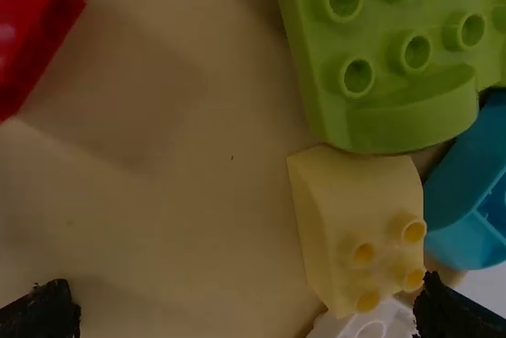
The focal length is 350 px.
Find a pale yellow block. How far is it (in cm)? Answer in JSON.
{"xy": [357, 204], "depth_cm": 9.5}
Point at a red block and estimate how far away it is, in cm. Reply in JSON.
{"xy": [13, 4], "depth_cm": 4.9}
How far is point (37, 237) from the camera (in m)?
0.090
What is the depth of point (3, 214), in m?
0.085
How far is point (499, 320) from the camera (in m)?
0.070
